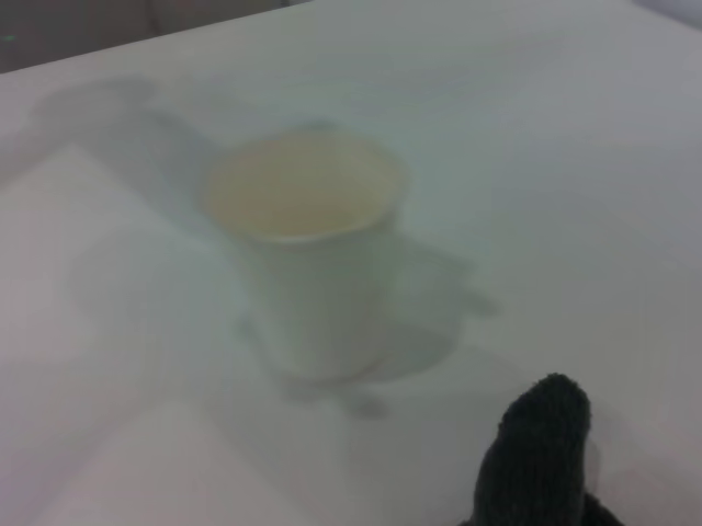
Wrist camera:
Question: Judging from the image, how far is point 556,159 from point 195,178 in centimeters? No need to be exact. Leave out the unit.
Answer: 22

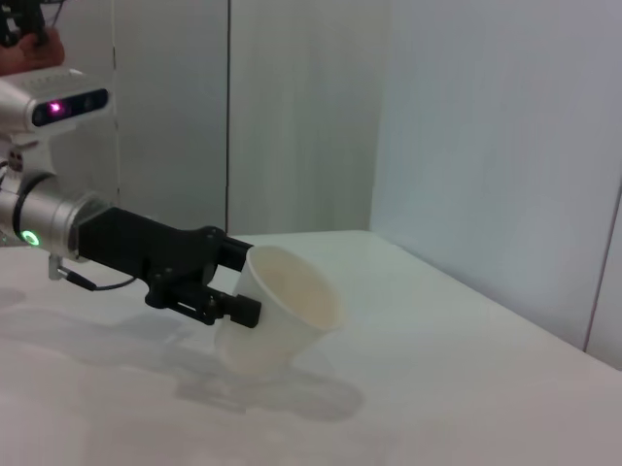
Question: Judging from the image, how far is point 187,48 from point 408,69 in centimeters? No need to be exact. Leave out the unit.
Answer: 115

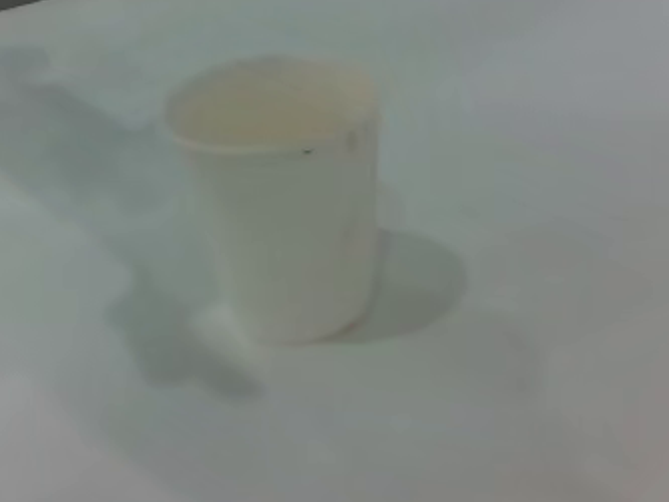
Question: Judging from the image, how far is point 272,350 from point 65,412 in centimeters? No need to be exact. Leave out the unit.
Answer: 7

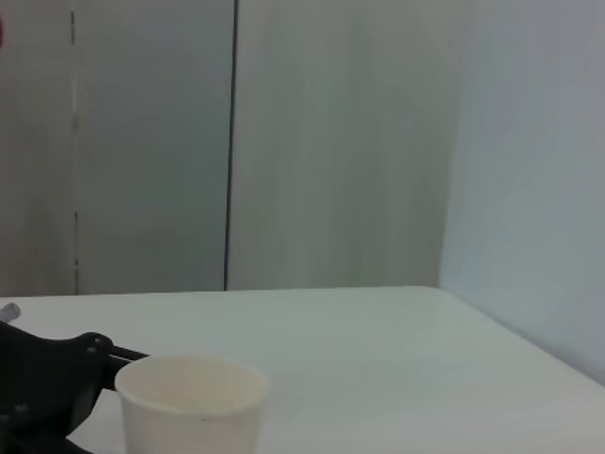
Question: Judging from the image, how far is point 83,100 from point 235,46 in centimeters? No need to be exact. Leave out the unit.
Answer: 35

